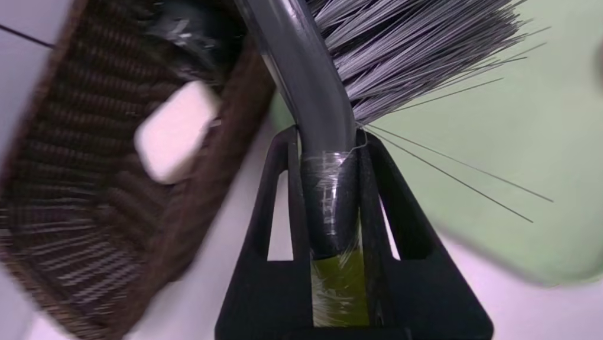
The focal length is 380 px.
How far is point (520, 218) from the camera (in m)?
0.255
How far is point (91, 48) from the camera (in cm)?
34.0
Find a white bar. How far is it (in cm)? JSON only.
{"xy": [175, 131], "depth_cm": 33.9}
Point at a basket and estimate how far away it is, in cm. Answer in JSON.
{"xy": [90, 226], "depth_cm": 38.5}
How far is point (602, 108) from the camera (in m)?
0.245
